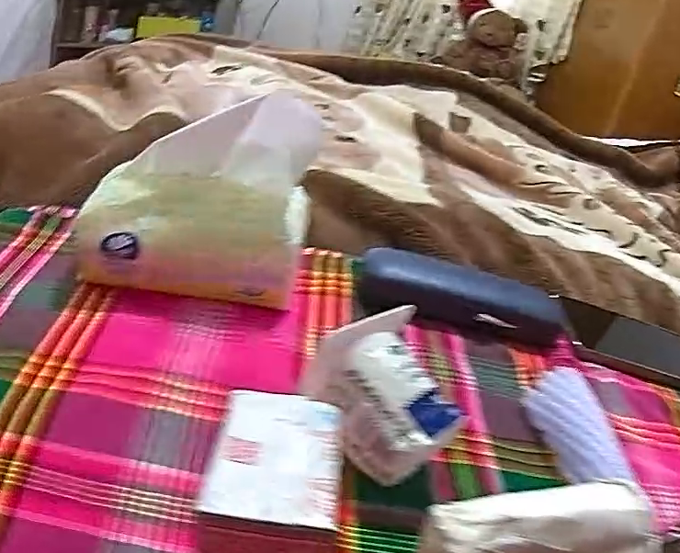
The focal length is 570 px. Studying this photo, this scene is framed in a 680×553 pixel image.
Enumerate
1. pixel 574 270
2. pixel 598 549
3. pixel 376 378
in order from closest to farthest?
pixel 598 549 < pixel 376 378 < pixel 574 270

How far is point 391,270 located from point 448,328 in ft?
0.177

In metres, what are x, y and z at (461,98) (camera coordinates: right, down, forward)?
(0.312, -0.499, 1.471)

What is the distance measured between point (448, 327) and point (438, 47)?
238.4 cm

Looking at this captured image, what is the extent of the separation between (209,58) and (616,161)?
114.2 cm

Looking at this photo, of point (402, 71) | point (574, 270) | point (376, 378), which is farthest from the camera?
point (402, 71)

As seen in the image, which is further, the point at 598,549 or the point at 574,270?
the point at 574,270

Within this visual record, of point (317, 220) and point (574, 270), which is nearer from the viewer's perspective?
point (317, 220)

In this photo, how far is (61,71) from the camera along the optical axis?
0.837 meters

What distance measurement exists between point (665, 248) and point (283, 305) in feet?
2.348

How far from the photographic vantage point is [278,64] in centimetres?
143.6

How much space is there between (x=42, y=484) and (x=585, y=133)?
221.9 cm

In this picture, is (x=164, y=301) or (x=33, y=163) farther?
(x=33, y=163)

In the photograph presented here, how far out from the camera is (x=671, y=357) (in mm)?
411

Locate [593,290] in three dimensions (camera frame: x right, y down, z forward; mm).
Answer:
(288, 5, 610)

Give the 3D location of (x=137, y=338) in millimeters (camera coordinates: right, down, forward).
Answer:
(-109, 28, 290)

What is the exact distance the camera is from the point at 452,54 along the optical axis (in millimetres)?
2424

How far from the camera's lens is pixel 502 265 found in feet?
1.892

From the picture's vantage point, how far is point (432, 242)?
0.542 meters

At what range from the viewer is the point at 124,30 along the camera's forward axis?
2.088 m

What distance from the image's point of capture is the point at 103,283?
12.82 inches

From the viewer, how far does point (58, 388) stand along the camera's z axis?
0.245 metres

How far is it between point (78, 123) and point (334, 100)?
0.717 meters
